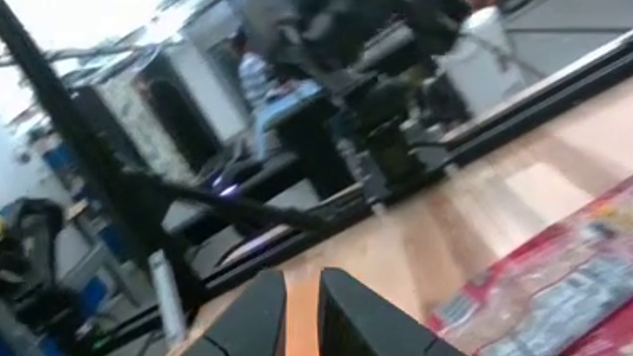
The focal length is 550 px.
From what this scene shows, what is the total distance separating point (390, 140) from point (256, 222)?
27.4cm

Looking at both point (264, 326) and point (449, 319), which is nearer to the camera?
point (264, 326)

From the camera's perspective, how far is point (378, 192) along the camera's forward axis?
886 millimetres

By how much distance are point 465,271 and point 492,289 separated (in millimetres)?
152

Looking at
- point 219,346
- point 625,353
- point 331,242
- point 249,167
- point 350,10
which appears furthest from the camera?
point 249,167

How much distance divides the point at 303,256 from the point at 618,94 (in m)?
0.51

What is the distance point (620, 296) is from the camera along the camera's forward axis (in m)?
0.36

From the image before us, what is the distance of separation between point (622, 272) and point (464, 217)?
34.2cm

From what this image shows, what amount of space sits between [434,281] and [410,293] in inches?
1.10

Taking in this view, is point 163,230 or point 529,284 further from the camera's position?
point 163,230

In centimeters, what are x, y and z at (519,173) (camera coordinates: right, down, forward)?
(26.4, -0.4, 75.4)

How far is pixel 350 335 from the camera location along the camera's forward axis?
0.269ft

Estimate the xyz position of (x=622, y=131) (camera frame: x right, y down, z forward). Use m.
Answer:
(0.368, -0.055, 0.712)

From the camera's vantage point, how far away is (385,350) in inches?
2.80

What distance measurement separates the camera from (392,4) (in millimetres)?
570

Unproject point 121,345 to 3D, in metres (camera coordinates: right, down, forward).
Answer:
(-0.367, 0.315, 0.970)

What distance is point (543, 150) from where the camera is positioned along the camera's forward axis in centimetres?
78.3

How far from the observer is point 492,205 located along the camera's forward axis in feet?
2.31

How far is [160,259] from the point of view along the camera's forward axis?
2.957 ft

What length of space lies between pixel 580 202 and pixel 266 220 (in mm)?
484

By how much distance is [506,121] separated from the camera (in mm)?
912

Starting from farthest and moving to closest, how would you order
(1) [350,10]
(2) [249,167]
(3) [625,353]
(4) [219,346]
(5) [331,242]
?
(2) [249,167] > (5) [331,242] > (1) [350,10] > (3) [625,353] > (4) [219,346]

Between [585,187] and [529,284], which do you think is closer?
[529,284]
